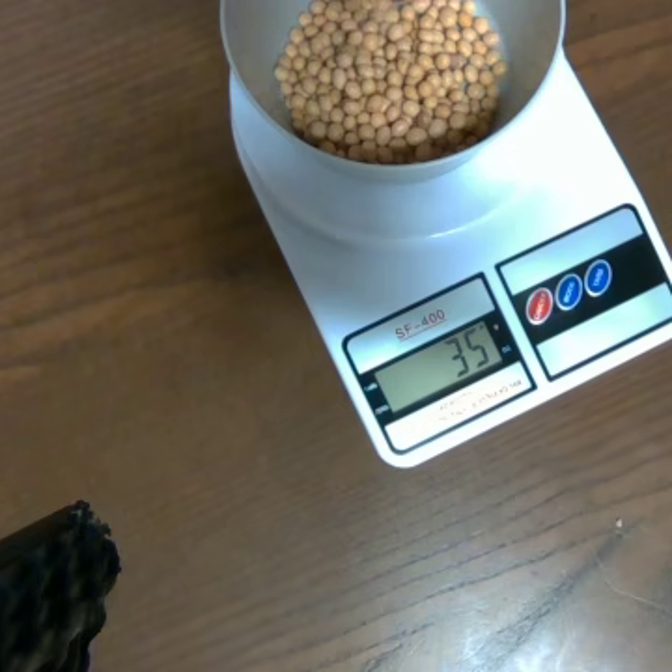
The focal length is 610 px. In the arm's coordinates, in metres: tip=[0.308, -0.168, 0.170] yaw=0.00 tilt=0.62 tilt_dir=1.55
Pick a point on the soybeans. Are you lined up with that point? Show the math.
Soybeans: pixel (394, 75)
Spot straight below the gripper: (391, 476)
Error right in the picture ≈ -0.002 m
Error up in the picture ≈ 0.156 m
Picture right, in the arm's axes = (cos(yaw), sin(yaw)) = (cos(0.00), sin(0.00)) = (1.000, 0.000)
Picture up, in the arm's axes = (-sin(yaw), cos(yaw)) = (0.000, 1.000)
Move = error right × picture right + error up × picture up = -0.002 × (1.000, 0.000) + 0.156 × (0.000, 1.000) = (-0.002, 0.156) m
Goal = tip + move = (0.308, -0.168) + (-0.002, 0.156) = (0.306, -0.012) m
Length of the move = √((-0.002)² + 0.156²) = 0.156 m
Lined up (within 0.02 m)? 0.156 ≥ 0.02, so no
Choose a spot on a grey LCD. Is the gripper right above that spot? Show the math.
Grey LCD: pixel (448, 355)
Spot straight below the gripper: (391, 476)
Error right in the picture ≈ 0.023 m
Error up in the picture ≈ 0.052 m
Picture right, in the arm's axes = (cos(yaw), sin(yaw)) = (cos(0.00), sin(0.00)) = (1.000, 0.000)
Picture up, in the arm's axes = (-sin(yaw), cos(yaw)) = (0.000, 1.000)
Move = error right × picture right + error up × picture up = 0.023 × (1.000, 0.000) + 0.052 × (0.000, 1.000) = (0.023, 0.052) m
Goal = tip + move = (0.308, -0.168) + (0.023, 0.052) = (0.331, -0.116) m
Length of the move = √(0.023² + 0.052²) = 0.057 m
Lined up (within 0.02 m)? 0.057 ≥ 0.02, so no
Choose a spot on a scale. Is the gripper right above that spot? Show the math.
Scale: pixel (331, 280)
Spot straight below the gripper: (391, 476)
Error right in the picture ≈ -0.027 m
Error up in the picture ≈ 0.082 m
Picture right, in the arm's axes = (cos(yaw), sin(yaw)) = (cos(0.00), sin(0.00)) = (1.000, 0.000)
Picture up, in the arm's axes = (-sin(yaw), cos(yaw)) = (0.000, 1.000)
Move = error right × picture right + error up × picture up = -0.027 × (1.000, 0.000) + 0.082 × (0.000, 1.000) = (-0.027, 0.082) m
Goal = tip + move = (0.308, -0.168) + (-0.027, 0.082) = (0.281, -0.086) m
Length of the move = √((-0.027)² + 0.082²) = 0.086 m
Lined up (within 0.02 m)? 0.086 ≥ 0.02, so no
